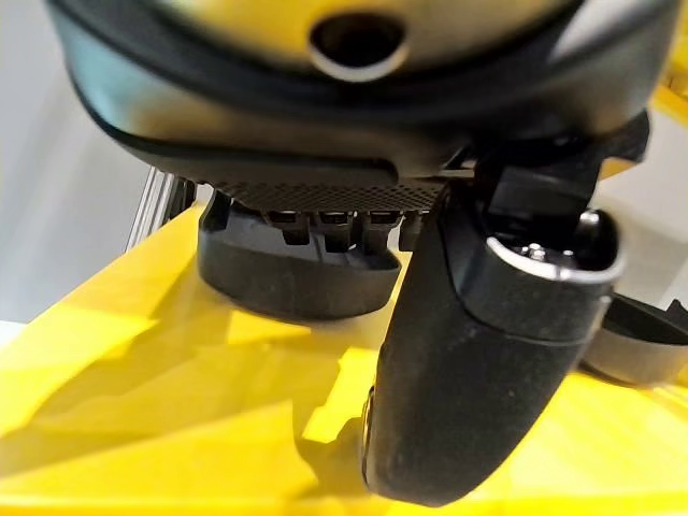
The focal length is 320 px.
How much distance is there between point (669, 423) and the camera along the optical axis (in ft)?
0.58

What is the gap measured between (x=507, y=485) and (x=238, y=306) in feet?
0.45

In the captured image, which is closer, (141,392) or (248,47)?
(248,47)

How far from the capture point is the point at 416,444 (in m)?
0.08

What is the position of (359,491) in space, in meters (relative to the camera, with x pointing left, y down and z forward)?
(0.000, 0.063, 0.092)

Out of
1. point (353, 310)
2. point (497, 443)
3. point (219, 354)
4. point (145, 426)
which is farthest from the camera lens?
point (353, 310)

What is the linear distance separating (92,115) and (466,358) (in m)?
0.09

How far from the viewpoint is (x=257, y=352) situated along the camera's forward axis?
0.14m

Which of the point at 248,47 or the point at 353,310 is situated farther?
the point at 353,310

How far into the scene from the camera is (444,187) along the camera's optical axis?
0.07 meters

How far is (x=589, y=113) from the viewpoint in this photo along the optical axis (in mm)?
53

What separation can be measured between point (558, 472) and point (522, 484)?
0.02 meters

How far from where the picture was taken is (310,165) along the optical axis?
6.5 centimetres

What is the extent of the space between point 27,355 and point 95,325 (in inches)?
0.93

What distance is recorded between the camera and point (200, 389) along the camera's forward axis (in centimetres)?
11.4

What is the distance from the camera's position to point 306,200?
92mm

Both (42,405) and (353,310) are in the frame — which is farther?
(353,310)

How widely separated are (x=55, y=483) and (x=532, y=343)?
0.355 ft

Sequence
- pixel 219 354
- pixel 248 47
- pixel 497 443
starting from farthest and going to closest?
pixel 219 354 → pixel 497 443 → pixel 248 47

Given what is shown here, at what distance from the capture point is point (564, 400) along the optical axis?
0.563 feet

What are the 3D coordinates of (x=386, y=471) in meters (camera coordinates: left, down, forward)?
(-0.007, 0.052, 0.084)

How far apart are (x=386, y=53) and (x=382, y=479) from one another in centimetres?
9.5

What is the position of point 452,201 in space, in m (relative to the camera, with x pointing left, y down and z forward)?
(-0.018, -0.013, 0.063)
